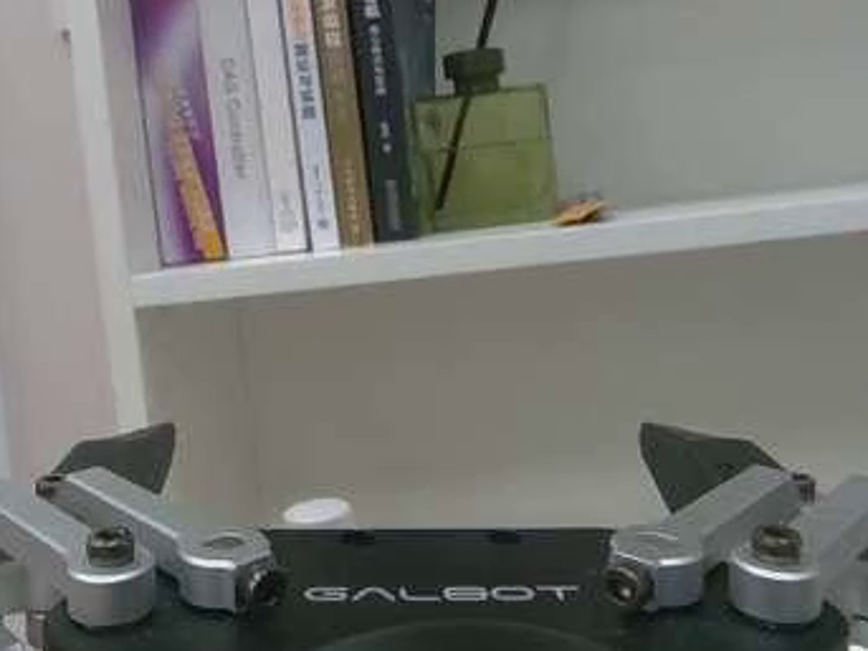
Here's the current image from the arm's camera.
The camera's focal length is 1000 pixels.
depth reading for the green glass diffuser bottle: 65.8 cm
